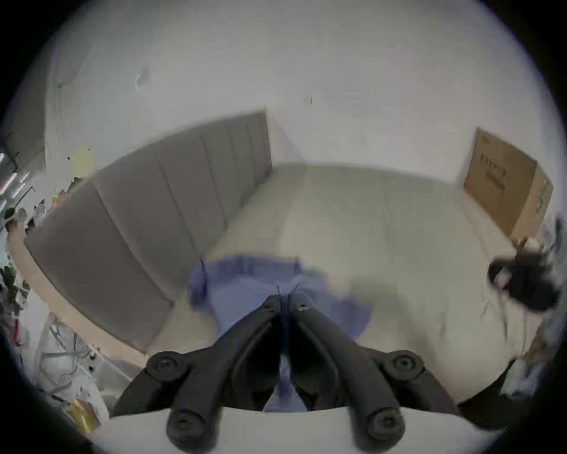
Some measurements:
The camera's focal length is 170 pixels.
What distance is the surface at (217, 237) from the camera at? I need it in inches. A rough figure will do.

It's 21 inches away.

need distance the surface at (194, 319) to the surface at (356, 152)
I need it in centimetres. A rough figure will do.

Best guess: 113 centimetres.

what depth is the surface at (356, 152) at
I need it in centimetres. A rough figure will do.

92 centimetres, roughly.

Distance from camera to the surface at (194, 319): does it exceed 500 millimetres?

No.

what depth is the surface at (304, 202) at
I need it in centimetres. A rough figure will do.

The depth is 70 centimetres.

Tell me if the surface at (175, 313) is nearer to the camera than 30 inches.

Yes.

